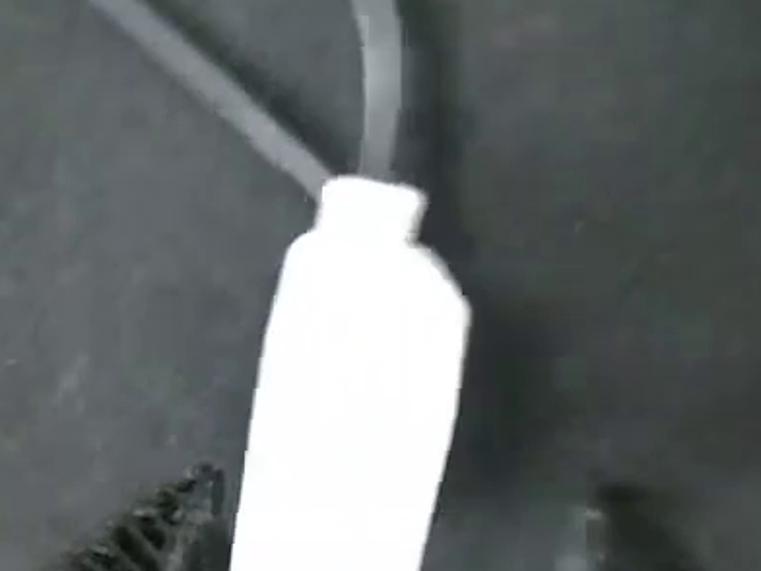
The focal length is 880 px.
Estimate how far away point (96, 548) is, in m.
0.109
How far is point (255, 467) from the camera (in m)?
0.101
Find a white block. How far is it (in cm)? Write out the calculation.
Pixel: (346, 449)
Edge pixels: (251, 421), (446, 454)
Apparent span = sqrt((446 - 251)^2 + (454 - 421)^2) = 198 px
Actual span ≈ 2.2 cm
Distance from the camera = focal length * actual span / apparent span = 880 * 2.2 / 198 = 9.8 cm
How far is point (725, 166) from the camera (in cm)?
10.7
